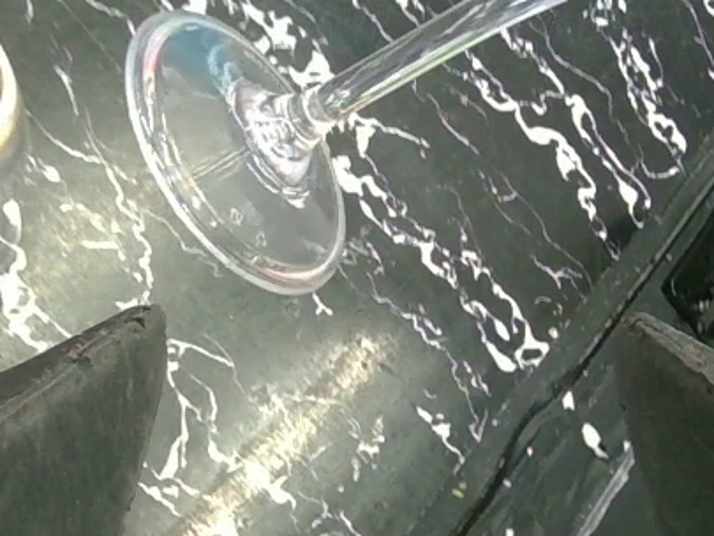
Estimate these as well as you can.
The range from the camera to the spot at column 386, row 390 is 0.463 meters.
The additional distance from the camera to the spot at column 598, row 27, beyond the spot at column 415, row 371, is 0.123 meters.
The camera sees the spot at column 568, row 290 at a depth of 0.533 meters.
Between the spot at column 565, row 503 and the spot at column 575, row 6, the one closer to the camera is the spot at column 565, row 503.
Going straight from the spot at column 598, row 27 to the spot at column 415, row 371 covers 0.326 meters.
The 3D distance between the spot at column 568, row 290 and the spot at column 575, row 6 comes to 0.233 meters.
